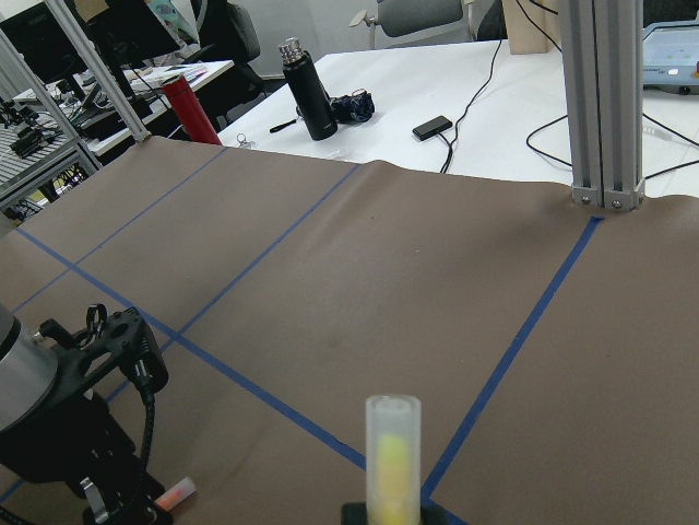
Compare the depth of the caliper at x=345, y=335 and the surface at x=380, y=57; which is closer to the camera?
not in view
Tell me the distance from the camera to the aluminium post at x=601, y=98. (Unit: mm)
476
